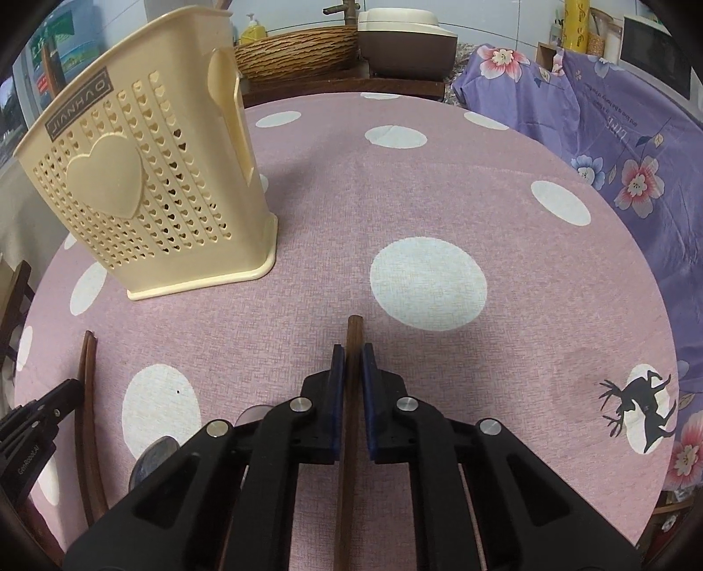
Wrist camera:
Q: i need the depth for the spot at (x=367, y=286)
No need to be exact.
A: 6 in.
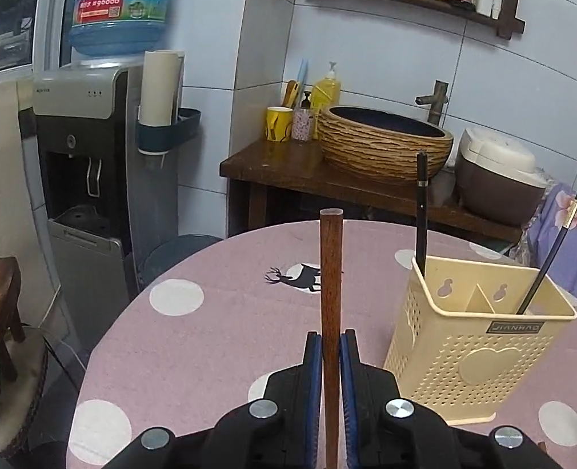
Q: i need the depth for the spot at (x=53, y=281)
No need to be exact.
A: 38 in.
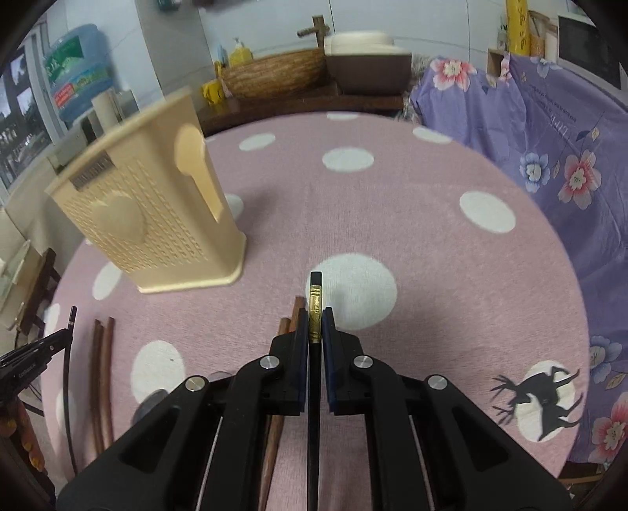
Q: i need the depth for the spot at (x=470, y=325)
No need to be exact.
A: 6 in.
